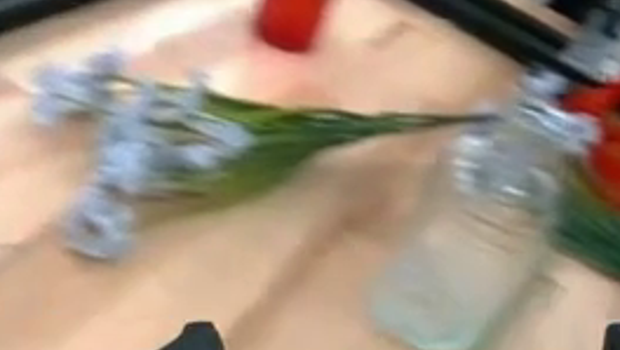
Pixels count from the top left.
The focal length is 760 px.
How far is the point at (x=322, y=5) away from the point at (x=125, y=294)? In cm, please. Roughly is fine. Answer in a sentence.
It's about 30 centimeters.
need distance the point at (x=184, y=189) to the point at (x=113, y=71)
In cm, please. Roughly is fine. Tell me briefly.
9 centimeters or so.
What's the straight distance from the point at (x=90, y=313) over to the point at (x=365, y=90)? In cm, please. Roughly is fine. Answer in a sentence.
They're about 30 centimeters apart.
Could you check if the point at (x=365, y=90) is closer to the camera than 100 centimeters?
yep
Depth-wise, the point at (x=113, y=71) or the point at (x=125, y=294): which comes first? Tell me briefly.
Going with the point at (x=125, y=294).
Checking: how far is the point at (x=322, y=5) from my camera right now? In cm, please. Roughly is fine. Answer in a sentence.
It's roughly 57 centimeters from the lens.
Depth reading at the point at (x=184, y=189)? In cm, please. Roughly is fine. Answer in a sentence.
I'd estimate 40 centimeters.
